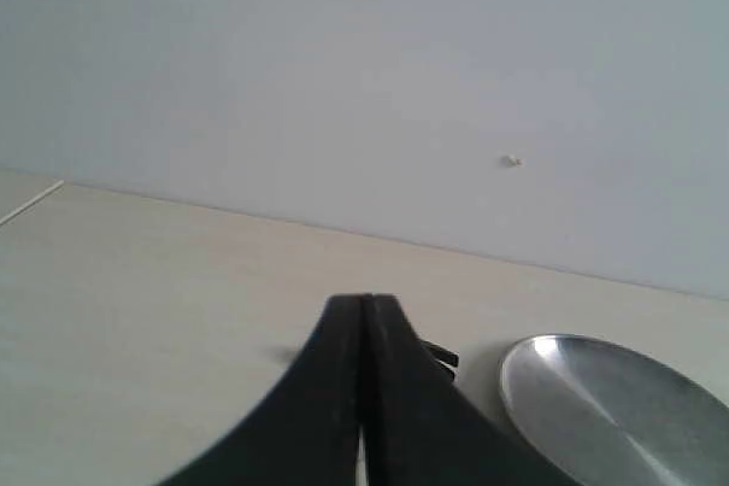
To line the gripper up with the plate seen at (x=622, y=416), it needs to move 0.207 m right.
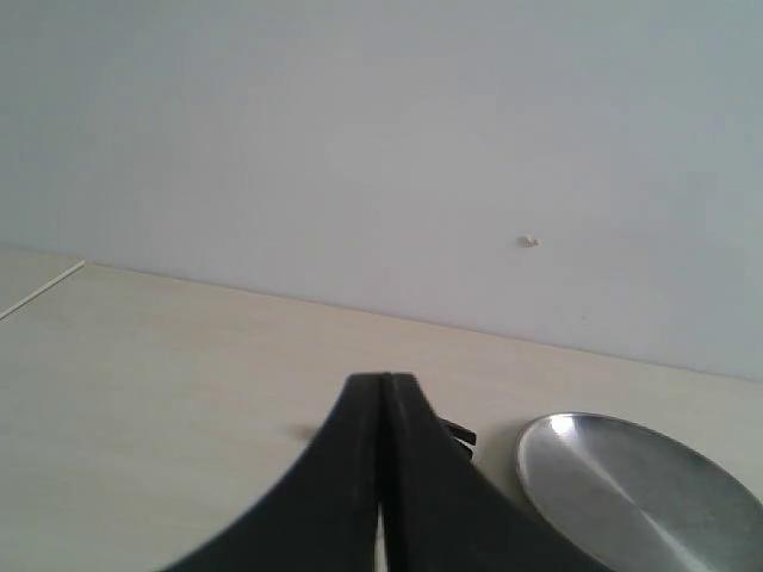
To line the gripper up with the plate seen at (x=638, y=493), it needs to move 0.207 m right.
